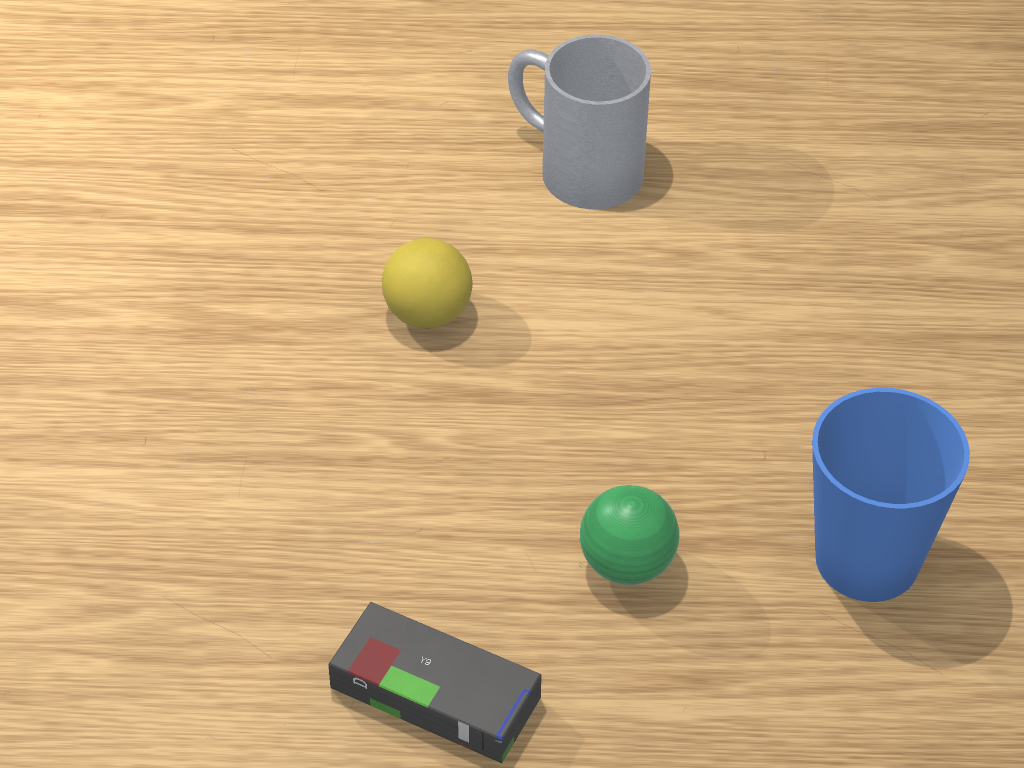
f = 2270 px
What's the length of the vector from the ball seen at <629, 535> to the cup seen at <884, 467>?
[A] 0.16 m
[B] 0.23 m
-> [A]
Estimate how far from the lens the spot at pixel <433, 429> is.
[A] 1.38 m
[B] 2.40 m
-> [A]
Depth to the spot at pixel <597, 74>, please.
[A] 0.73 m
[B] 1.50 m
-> [B]
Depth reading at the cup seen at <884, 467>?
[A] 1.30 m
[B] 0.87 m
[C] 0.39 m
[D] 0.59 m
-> [A]
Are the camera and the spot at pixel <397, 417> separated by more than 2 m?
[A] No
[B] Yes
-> [A]
